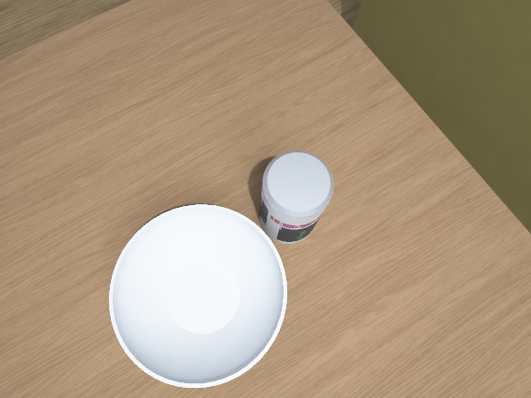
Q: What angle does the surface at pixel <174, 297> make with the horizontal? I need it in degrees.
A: 0°.
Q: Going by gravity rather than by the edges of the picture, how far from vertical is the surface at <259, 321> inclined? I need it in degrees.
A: 43°.
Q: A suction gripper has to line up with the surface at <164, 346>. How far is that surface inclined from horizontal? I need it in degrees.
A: 43°.
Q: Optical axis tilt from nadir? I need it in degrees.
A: 18°.
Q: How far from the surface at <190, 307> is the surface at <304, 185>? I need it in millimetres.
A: 190 millimeters.
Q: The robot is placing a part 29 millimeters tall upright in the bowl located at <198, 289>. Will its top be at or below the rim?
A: Yes.
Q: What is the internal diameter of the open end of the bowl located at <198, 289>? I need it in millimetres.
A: 167 millimeters.
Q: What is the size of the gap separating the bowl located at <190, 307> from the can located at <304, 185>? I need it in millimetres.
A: 11 millimeters.
